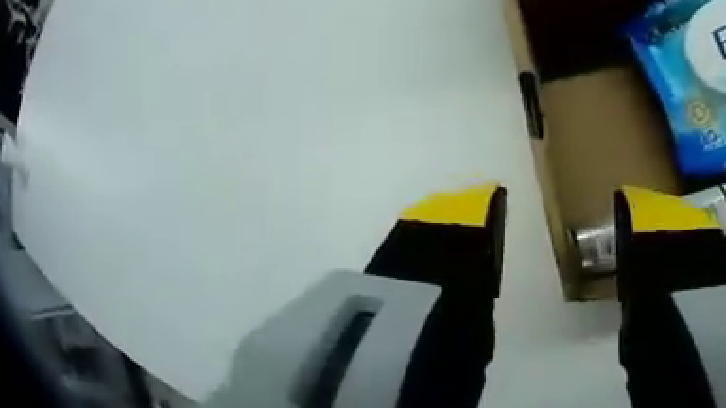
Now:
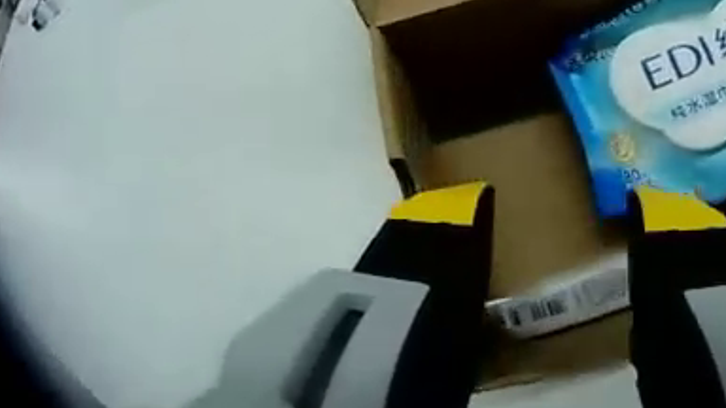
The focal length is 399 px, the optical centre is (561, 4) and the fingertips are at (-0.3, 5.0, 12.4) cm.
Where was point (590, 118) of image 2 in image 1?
[670, 86]
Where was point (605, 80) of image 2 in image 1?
[681, 50]
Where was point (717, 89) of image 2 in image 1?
out of view
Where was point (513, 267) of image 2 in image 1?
[603, 201]
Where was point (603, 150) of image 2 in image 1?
[682, 115]
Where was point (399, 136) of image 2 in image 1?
[528, 54]
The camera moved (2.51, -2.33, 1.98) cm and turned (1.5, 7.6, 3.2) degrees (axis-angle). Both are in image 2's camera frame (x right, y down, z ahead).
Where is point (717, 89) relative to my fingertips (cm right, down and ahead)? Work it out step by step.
Same point in image 1: out of view, so can't triangulate
Estimated depth ≈ 18.1 cm
Right of the camera ≈ 7.6 cm
Down from the camera ≈ 4.2 cm
From the fingertips = (right, down, depth) - fingertips = (7.6, 4.2, 18.1) - (-0.3, 5.0, 12.4) = (7.9, -0.8, 5.7) cm
Between the fingers? no
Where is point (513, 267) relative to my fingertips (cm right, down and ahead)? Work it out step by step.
Same point in image 1: (603, 201)
Lens distortion: too large to triangulate
Estimated depth ≈ 17.3 cm
Right of the camera ≈ -2.5 cm
Down from the camera ≈ 13.6 cm
From the fingertips = (right, down, depth) - fingertips = (-2.5, 13.6, 17.3) - (-0.3, 5.0, 12.4) = (-2.2, 8.6, 4.9) cm
Between the fingers? no
